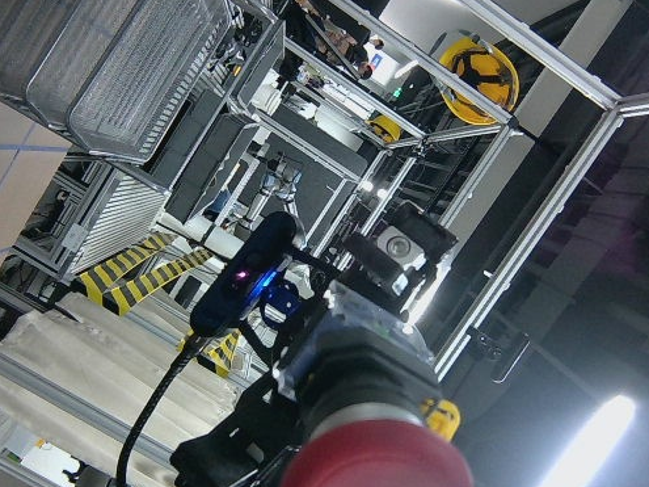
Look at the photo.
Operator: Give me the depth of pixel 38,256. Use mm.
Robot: 1774 millimeters
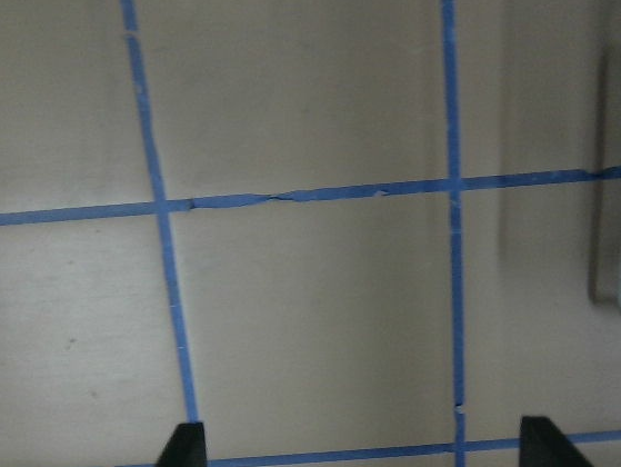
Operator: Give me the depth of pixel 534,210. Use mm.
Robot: 419 millimeters
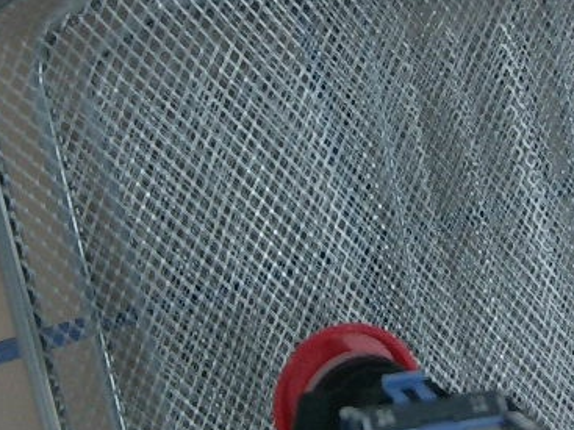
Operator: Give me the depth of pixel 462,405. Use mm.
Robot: 142 millimeters
